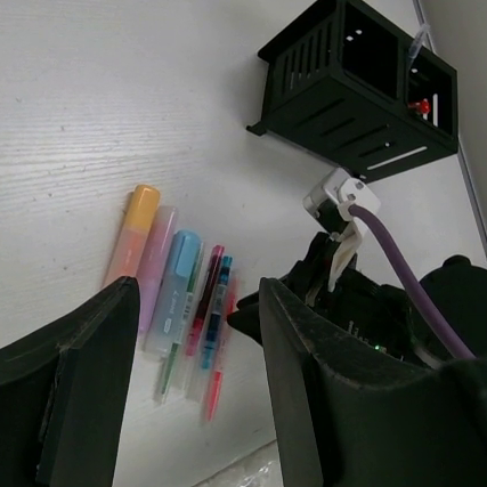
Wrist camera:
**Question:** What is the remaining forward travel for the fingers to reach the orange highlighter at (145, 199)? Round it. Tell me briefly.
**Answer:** Approx. 20 centimetres.

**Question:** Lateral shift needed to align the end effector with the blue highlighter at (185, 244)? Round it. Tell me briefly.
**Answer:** 2 centimetres left, more or less.

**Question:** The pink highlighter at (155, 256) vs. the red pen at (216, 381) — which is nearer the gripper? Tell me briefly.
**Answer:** The pink highlighter, it's closer.

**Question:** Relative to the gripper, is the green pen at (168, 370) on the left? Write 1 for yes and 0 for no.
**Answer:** 1

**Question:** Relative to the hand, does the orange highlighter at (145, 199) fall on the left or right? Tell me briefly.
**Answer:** Should be left.

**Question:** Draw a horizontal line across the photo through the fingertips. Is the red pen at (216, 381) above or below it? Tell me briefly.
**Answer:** The red pen at (216, 381) appears below the fingertips in the photo.

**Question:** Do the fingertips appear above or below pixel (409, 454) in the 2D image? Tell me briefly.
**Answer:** In the 2D image, the fingertips are above pixel (409, 454).

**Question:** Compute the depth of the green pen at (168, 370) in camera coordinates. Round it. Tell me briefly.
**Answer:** Around 40 centimetres.

